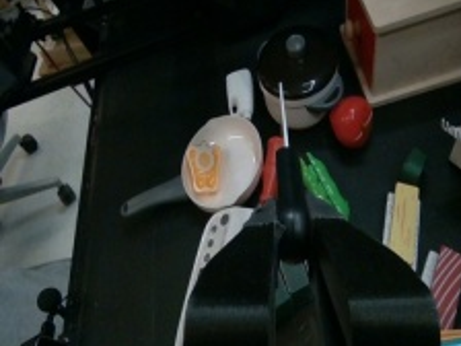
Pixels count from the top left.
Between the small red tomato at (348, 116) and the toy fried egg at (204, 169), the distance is 0.20 meters.
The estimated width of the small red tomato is 0.05 meters.
